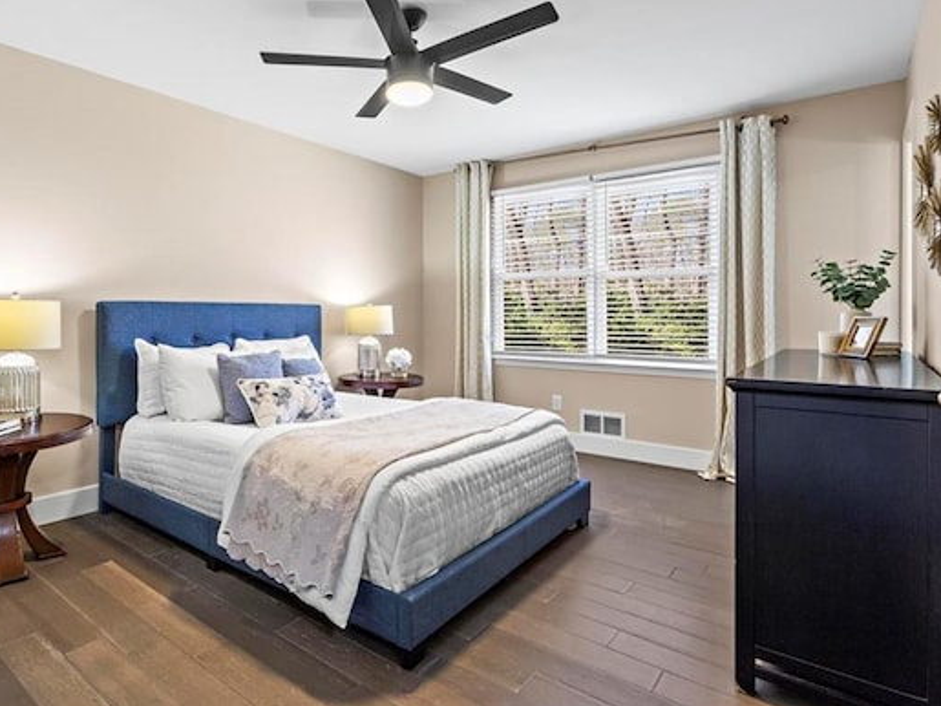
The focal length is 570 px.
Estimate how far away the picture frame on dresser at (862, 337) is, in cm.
251.8
